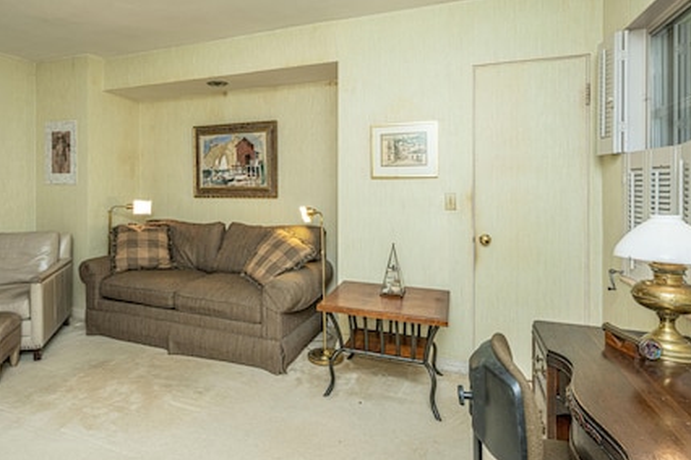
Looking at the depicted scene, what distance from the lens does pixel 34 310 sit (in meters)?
2.86

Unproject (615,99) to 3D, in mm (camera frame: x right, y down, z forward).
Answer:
(1381, -699, 2384)

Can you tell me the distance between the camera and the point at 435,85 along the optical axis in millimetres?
3015

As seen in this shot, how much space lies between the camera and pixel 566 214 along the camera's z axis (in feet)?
9.58

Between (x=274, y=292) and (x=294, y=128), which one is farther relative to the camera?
(x=294, y=128)

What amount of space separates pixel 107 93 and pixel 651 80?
13.8 feet

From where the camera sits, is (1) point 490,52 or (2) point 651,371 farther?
(1) point 490,52

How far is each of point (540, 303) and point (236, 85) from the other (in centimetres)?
300

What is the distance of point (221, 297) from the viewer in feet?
10.1

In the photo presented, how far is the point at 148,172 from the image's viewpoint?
4327 millimetres

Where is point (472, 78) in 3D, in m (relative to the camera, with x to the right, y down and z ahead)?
(0.84, -1.05, 2.95)

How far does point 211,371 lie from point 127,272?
1.27m

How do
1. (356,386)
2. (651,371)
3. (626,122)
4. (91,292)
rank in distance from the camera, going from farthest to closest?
1. (91,292)
2. (356,386)
3. (626,122)
4. (651,371)

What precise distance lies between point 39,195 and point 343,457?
3.78 m

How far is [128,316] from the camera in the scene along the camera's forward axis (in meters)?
3.32

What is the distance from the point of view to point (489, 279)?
10.2 ft

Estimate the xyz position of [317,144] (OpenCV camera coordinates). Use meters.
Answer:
(-0.28, -0.80, 3.84)

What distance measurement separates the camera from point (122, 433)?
7.11 ft

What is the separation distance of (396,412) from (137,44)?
3.49 metres

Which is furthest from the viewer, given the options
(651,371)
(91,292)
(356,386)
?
(91,292)

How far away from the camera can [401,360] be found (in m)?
2.66

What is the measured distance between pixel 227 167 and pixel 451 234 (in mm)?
2244

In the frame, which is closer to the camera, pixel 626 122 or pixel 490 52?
pixel 626 122
